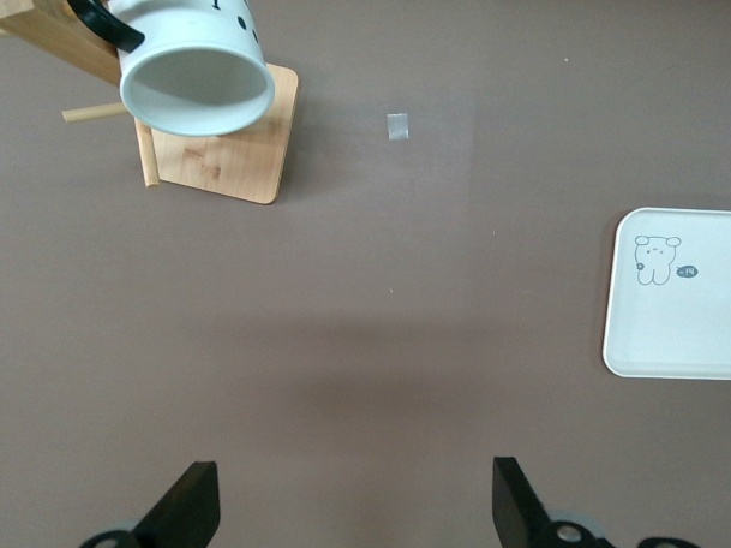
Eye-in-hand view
(1) Give a pixel on the cup, and its distance along the optical axis in centimetres. Answer "null" if you can't see it.
Solution: x=199, y=71, 32 cm
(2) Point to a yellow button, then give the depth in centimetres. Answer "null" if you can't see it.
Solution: null
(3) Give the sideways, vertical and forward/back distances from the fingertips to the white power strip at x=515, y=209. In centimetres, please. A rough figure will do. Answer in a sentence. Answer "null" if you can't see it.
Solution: null
